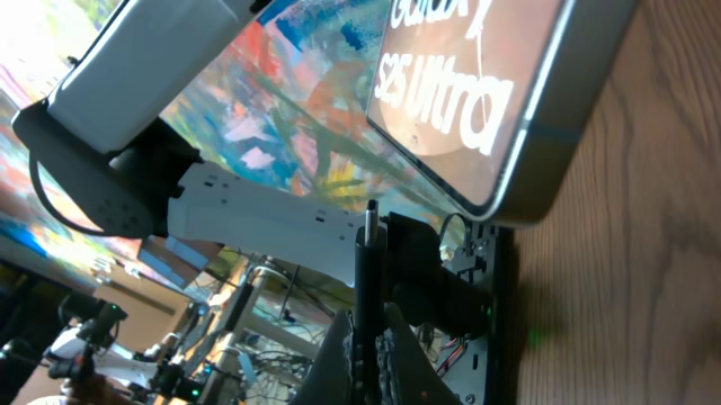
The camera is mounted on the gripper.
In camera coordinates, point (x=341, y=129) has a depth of 107.0 cm.
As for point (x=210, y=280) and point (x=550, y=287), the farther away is point (x=210, y=280).
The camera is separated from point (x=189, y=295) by 274.5 cm.
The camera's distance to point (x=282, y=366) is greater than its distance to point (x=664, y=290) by 208.2 cm.
